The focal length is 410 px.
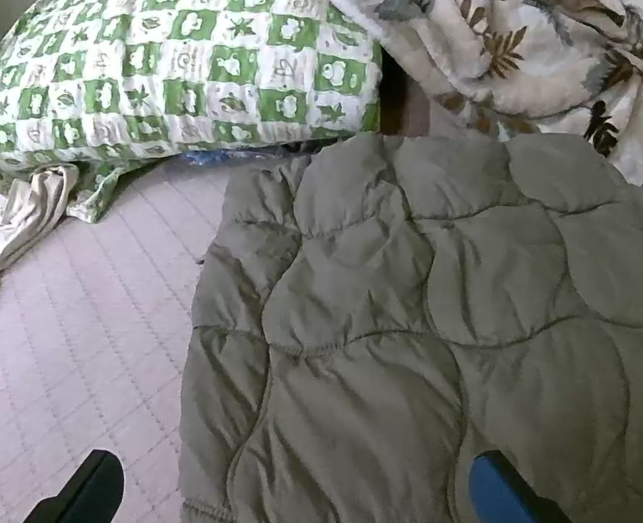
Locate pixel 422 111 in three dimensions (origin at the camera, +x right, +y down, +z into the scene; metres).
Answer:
(0.122, -0.182, 0.464)

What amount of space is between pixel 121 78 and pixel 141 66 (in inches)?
0.93

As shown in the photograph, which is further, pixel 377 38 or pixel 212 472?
pixel 377 38

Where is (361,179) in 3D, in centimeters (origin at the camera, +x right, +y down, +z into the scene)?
(2.8, -5.7, 28.3)

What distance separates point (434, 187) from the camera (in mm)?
272

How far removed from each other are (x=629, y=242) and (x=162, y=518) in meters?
0.358

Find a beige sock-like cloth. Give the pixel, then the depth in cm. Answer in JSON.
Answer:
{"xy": [5, 251], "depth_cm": 36.7}

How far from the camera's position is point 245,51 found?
0.346 metres

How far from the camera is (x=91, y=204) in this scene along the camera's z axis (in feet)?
1.362

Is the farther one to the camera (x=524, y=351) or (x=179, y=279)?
(x=179, y=279)

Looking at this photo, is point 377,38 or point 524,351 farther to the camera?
point 377,38

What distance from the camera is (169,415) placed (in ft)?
0.849

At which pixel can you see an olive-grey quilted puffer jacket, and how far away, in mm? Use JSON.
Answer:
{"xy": [462, 345], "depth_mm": 199}

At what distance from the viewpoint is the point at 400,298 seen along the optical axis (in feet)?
0.710

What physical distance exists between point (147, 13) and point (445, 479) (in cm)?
46.8

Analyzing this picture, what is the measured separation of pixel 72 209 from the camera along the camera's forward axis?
41.3cm

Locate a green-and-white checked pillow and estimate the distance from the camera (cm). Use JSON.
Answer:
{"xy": [173, 69], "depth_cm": 35.3}

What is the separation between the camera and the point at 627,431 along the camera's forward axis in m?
0.154

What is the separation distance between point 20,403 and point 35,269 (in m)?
0.168

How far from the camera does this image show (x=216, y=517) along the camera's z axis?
148 millimetres

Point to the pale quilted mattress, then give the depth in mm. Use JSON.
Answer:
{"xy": [25, 412], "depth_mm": 249}
